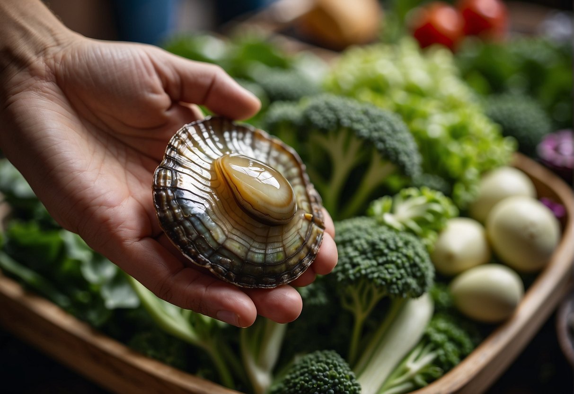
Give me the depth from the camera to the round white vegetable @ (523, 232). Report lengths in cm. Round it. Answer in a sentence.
The camera is separated from the round white vegetable @ (523, 232) by 49 centimetres.
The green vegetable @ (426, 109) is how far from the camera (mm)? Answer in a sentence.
The distance from the camera to the green vegetable @ (426, 109) is 576 millimetres.
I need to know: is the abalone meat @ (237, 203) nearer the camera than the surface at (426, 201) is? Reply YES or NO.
YES
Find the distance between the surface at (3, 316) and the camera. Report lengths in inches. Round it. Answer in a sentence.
The range from the camera to the surface at (3, 316) is 20 inches.
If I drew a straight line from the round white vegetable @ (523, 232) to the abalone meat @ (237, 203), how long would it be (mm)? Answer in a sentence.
The actual distance between the round white vegetable @ (523, 232) and the abalone meat @ (237, 203) is close to 222 millimetres.
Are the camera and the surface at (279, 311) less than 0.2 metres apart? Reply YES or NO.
NO
